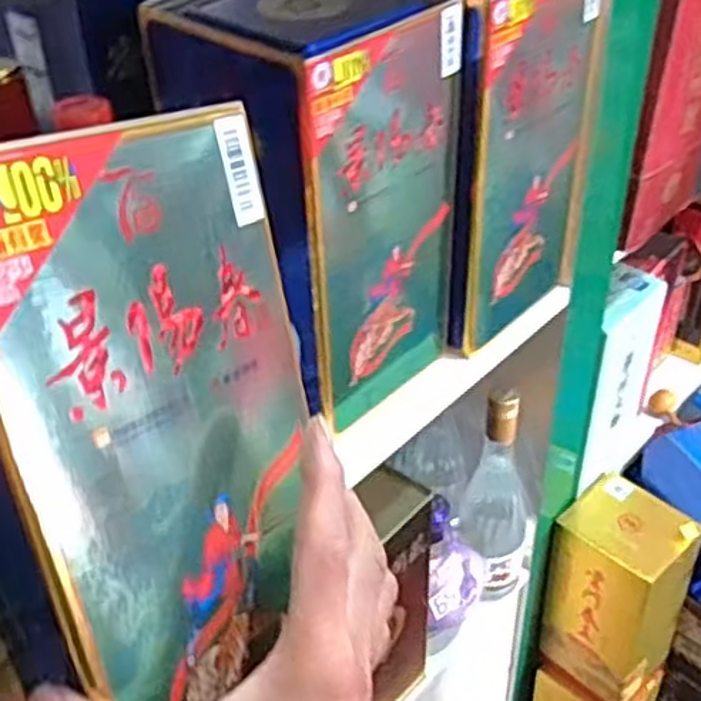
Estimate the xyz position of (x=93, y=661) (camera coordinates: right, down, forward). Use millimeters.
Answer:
(-89, 109, 314)

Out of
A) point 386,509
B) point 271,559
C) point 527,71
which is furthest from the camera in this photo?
point 386,509

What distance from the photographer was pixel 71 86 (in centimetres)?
65.7

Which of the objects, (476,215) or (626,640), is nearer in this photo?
(476,215)

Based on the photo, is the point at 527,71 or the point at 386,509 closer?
the point at 527,71

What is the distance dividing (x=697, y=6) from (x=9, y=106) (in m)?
0.537

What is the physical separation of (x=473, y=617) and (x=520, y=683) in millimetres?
127

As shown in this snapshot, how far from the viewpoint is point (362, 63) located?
1.707ft

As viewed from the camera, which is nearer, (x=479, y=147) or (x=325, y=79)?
(x=325, y=79)

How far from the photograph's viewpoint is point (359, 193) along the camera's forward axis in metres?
0.573

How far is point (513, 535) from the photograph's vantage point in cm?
97.3

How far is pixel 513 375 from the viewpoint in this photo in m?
0.863

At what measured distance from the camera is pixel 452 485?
1.003 m

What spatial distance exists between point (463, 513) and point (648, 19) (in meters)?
0.521

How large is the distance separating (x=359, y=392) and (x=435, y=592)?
33.4cm

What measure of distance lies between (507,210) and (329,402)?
7.85 inches

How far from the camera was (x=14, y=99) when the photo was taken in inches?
24.34

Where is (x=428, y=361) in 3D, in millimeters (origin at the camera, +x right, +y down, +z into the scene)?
(63, 9, 722)

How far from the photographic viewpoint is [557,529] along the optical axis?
1040mm

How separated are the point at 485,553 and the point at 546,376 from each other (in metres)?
0.241

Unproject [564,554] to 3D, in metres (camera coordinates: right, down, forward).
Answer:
(0.256, 0.244, 1.055)

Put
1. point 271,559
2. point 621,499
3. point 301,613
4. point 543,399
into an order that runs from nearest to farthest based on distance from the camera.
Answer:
point 301,613
point 271,559
point 543,399
point 621,499

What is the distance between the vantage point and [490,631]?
1180mm
